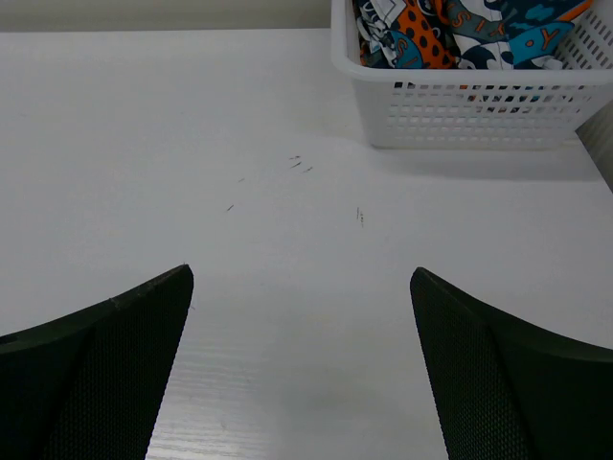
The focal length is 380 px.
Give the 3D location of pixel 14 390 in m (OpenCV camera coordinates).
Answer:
(-0.051, 0.028, 0.063)

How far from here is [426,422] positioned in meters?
0.227

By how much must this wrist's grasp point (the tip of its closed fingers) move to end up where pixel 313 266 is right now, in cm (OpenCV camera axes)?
(0.5, 1.2, 14.9)

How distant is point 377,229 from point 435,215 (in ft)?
0.175

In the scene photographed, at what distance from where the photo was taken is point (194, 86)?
460mm

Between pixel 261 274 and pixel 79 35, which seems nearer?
pixel 261 274

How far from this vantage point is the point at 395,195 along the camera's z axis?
34.1 cm

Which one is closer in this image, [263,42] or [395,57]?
[395,57]

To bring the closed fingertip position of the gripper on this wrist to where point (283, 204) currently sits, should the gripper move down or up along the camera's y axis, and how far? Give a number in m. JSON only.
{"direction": "up", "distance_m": 0.039}

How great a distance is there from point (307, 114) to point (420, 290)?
322 millimetres

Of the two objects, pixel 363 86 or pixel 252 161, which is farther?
pixel 252 161

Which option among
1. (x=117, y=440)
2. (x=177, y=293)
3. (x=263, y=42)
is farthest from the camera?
(x=263, y=42)

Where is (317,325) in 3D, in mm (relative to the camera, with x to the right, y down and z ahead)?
(2, 70, 268)

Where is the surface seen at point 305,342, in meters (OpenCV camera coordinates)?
(-0.007, 0.080, 0.260)

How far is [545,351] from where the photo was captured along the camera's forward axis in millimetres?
68

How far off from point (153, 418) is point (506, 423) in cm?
10.0

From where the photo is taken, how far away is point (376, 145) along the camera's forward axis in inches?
14.85

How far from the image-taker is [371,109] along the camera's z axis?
0.333 m

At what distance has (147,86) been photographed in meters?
0.464

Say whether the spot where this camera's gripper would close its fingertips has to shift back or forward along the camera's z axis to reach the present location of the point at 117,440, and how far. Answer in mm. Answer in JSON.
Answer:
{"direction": "back", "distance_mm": 55}

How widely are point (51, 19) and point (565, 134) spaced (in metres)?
0.745

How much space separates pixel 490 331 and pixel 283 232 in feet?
0.803

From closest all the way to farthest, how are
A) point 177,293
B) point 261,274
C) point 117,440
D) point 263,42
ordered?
point 117,440, point 177,293, point 261,274, point 263,42

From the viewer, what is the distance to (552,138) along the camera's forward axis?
1.162 feet

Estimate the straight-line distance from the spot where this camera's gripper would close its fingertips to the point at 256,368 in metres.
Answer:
0.131

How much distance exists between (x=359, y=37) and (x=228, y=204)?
0.231 meters

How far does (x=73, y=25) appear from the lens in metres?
0.603
